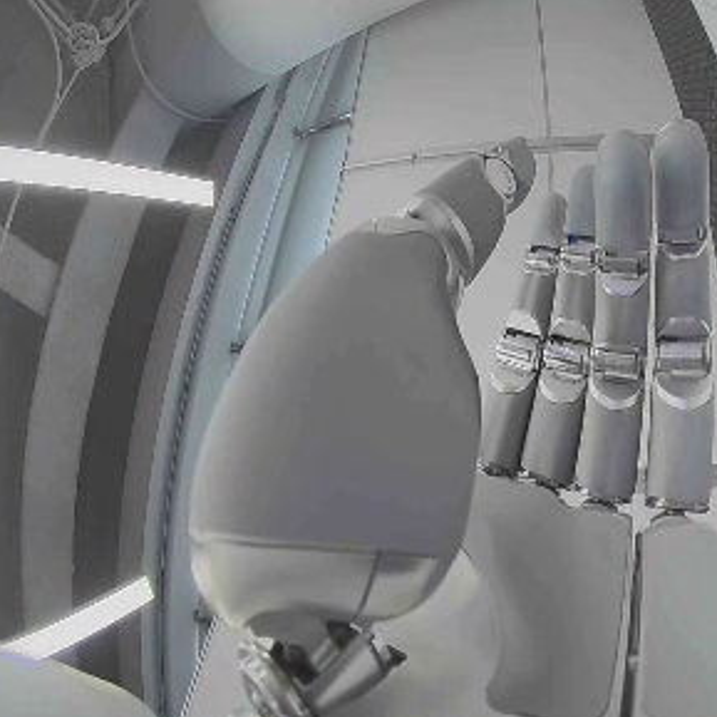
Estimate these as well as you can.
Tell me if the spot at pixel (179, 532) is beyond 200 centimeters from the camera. No
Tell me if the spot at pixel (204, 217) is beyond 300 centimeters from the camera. No
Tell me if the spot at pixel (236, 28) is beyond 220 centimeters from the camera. No
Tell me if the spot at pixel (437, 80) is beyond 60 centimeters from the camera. Yes
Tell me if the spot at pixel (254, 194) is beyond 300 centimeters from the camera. No
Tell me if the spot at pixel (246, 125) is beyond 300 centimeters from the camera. No
